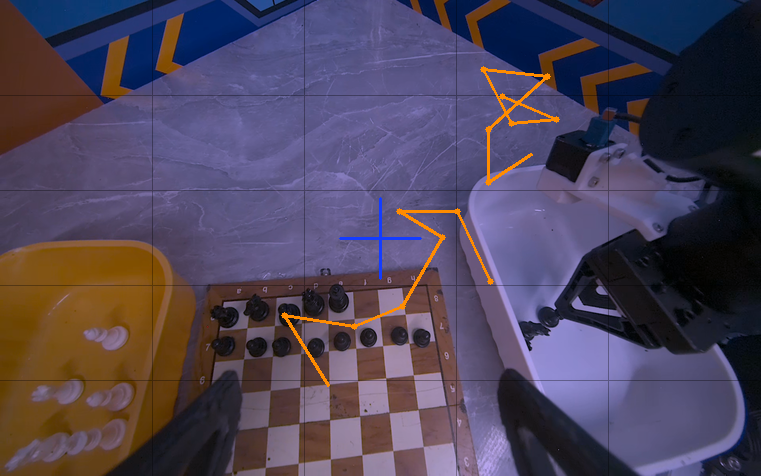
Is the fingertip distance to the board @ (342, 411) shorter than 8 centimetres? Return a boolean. false
